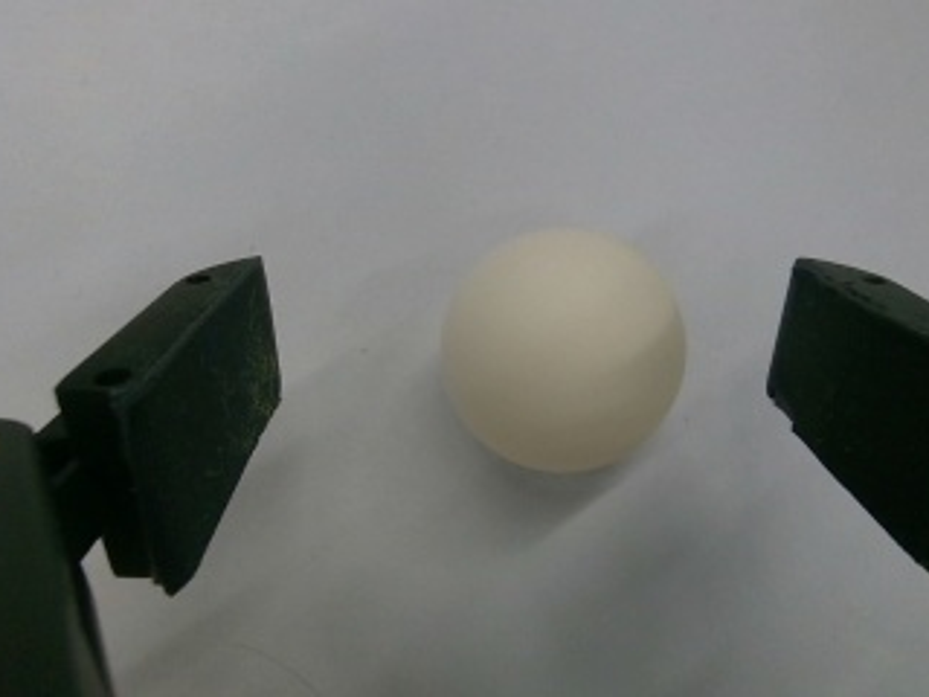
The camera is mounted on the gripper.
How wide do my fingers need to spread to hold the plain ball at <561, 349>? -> 1.5 inches
